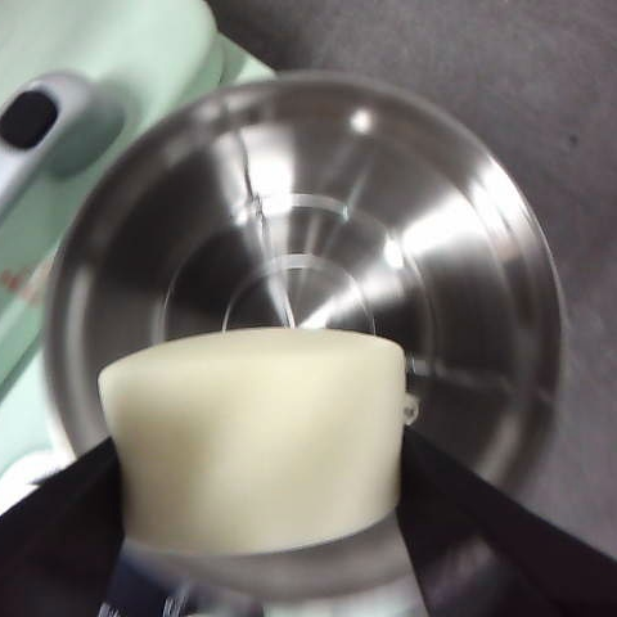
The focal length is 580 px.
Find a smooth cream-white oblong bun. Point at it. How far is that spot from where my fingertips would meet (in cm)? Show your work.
Where the fingertips would meet: pixel (265, 445), depth ~ 12.3 cm
Smooth cream-white oblong bun: pixel (257, 437), depth ~ 9.3 cm
Ahead = object depth - fingertip depth = 9.3 - 12.3 = -3.0 cm
Right of the fingertips ~ -0.1 cm
Down from the fingertips ~ -0.9 cm
Distance = sqrt(ahead**2 + right**2 + down**2) = sqrt((-3.0)**2 + (-0.1)**2 + (-0.9)**2) = 3.1 cm
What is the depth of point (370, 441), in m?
0.099
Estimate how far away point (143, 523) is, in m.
0.100
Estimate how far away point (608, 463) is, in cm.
31.2
